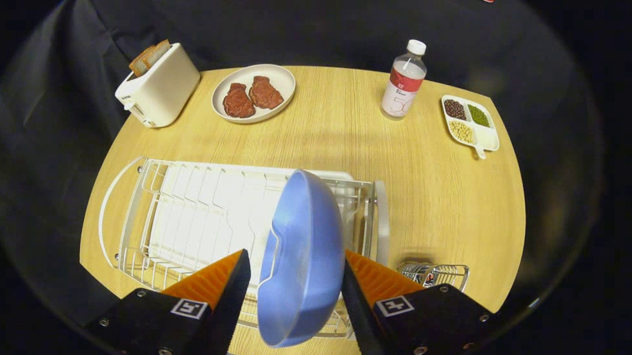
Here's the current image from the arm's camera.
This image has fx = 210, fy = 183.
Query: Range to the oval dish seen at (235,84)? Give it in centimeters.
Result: Somewhere near 42.7 cm.
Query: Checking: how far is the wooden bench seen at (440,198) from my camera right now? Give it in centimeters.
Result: That's 32.6 cm.
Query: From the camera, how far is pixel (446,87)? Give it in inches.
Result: About 17.0 in from the camera.
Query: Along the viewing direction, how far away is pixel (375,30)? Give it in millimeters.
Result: It's roughly 376 mm from the lens.
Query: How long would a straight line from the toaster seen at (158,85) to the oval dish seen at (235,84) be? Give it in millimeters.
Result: 186 mm
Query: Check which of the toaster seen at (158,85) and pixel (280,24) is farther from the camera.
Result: Pixel (280,24) is the farther one.
